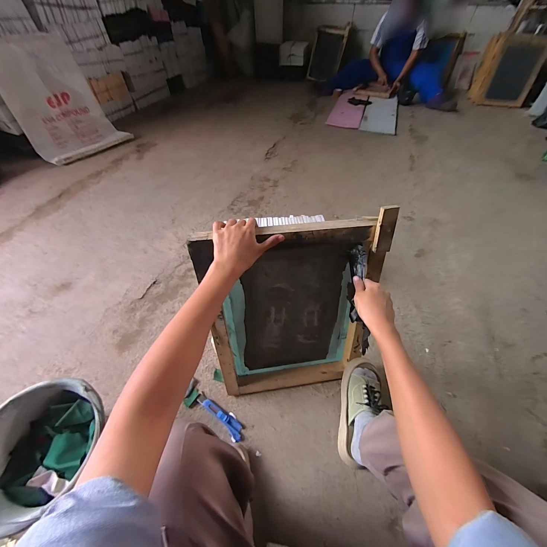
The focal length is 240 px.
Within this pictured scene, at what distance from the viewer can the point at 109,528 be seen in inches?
6.27

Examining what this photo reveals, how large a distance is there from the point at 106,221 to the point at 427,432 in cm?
140.2

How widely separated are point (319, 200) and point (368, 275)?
87.2 cm

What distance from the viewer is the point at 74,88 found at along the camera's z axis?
161.8 cm

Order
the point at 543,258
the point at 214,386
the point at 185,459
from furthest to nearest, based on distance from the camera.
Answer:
the point at 543,258 > the point at 214,386 > the point at 185,459

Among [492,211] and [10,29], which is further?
[10,29]

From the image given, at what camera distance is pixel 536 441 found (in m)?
0.625

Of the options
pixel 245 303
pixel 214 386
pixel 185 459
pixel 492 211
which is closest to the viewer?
pixel 185 459

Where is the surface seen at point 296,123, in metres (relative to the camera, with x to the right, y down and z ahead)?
(0.187, -1.225, 1.997)

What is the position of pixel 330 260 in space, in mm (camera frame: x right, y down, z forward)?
(120, -28, 516)

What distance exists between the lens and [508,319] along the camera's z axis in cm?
85.8

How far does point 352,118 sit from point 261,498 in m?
2.403

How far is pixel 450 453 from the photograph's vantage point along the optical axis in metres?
0.256

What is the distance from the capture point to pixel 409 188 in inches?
53.61

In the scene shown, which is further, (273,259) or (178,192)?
(178,192)

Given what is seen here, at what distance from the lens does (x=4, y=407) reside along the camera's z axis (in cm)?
52.0

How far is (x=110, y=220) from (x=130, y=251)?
33.1 centimetres

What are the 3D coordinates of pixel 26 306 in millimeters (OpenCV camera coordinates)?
(-873, 115, 865)

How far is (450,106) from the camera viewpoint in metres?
2.111

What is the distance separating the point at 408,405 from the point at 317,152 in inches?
66.08

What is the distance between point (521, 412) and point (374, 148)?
1658 millimetres

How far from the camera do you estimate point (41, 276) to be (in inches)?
37.52
